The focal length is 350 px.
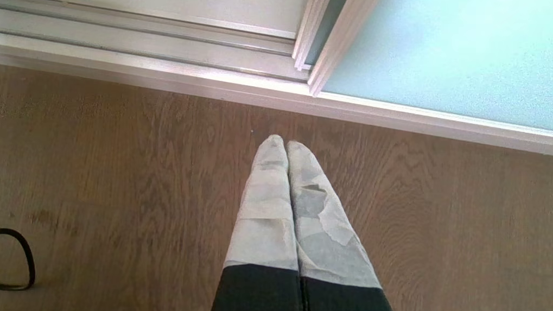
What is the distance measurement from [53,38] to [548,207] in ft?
3.046

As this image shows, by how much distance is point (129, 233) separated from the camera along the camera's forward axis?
1.896 feet

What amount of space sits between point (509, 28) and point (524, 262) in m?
0.497

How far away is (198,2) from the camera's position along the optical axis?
0.576 m

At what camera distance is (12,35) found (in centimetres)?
53.9

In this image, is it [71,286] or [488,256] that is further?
[488,256]

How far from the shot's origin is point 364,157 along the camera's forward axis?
0.649 m

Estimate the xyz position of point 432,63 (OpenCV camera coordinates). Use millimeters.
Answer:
(186, -110, 434)

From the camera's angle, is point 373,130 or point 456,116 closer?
point 456,116

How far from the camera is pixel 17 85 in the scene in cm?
59.3

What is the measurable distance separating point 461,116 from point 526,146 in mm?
188

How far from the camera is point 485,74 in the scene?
1.459 feet

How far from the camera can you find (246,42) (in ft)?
1.904

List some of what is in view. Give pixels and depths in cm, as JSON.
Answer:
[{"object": "sliding wardrobe door", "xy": [456, 42], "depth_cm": 38.7}, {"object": "wooden floor", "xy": [93, 162], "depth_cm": 58.9}]

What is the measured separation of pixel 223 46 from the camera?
1.883 feet

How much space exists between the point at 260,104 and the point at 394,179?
0.281 metres

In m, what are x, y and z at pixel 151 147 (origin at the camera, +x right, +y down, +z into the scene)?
(-0.223, -0.014, 0.605)
